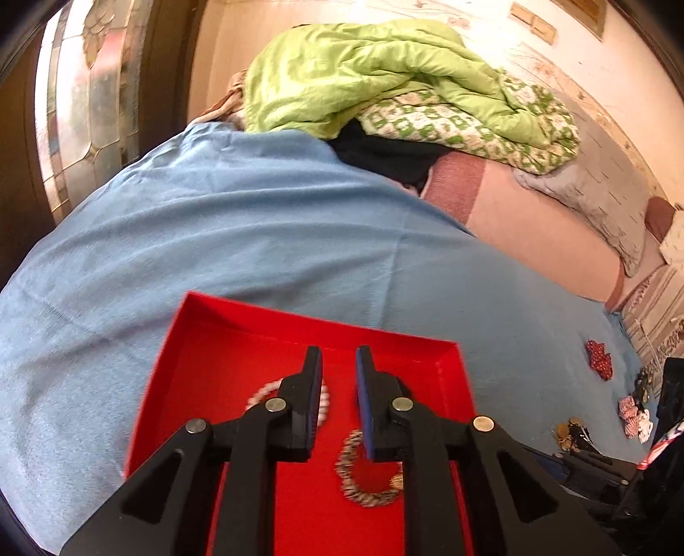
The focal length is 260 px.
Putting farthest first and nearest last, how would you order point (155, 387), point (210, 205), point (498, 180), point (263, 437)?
point (498, 180) → point (210, 205) → point (155, 387) → point (263, 437)

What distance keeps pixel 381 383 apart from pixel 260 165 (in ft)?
1.366

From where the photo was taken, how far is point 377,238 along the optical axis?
36.5 centimetres

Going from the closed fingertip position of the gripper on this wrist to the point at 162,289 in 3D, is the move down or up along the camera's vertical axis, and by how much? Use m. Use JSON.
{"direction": "up", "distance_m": 0.032}

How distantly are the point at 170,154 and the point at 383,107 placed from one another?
45.1 centimetres

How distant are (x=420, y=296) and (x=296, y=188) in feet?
0.742

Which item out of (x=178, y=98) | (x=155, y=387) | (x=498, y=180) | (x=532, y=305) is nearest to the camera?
(x=155, y=387)

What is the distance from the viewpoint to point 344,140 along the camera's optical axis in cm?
51.7

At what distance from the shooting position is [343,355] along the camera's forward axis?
0.712 feet

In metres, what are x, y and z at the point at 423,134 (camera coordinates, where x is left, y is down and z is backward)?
(-0.175, -0.319, -0.470)

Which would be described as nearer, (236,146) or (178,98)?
(236,146)

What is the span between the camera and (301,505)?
12.4 centimetres

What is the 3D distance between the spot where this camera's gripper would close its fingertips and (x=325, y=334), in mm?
76

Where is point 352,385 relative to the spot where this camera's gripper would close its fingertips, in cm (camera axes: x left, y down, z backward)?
(-1.1, 4.4, -6.9)

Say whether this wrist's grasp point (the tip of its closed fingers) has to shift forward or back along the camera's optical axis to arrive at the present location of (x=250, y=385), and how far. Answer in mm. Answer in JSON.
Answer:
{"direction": "forward", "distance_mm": 44}

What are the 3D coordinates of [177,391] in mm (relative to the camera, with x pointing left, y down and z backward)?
(115, 74, -150)

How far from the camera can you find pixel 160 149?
0.369m

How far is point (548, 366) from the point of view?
0.290 m

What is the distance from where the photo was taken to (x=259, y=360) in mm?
191

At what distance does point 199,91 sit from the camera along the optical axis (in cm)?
66.9

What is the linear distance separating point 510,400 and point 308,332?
9.44 inches

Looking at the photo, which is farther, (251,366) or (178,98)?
(178,98)

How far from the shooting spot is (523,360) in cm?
28.4

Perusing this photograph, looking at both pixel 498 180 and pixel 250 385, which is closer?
pixel 250 385

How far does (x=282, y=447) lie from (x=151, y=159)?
0.508m

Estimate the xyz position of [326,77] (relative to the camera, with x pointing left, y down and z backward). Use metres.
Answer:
(0.027, -0.427, -0.412)

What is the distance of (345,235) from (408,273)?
0.097m
